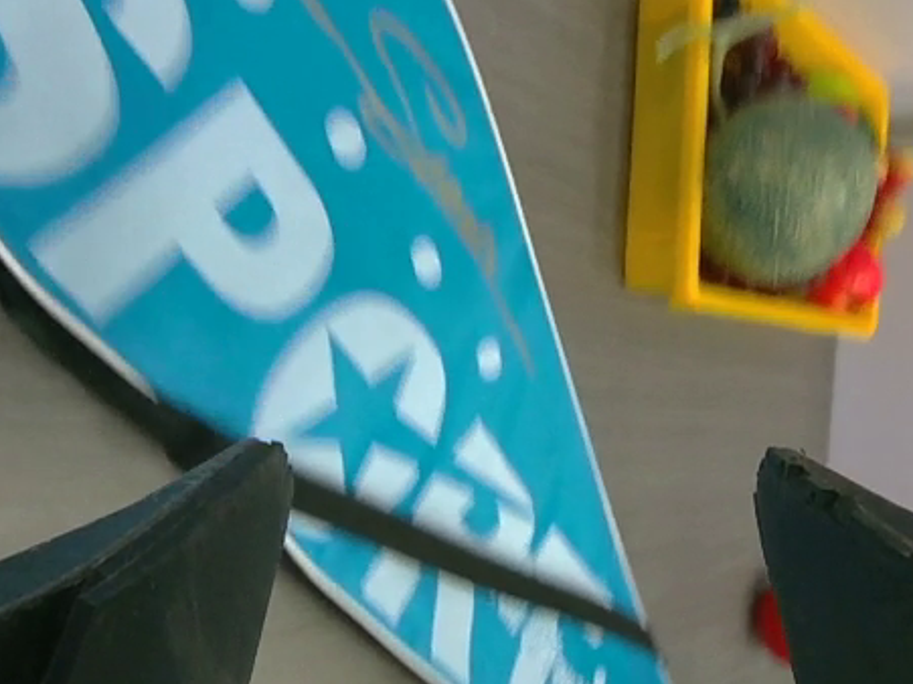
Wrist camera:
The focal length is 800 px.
L/R of the black strap at [189, 442] w.r.t. gripper: Left
the black strap at [189, 442] depth from viewpoint: 12.4 inches
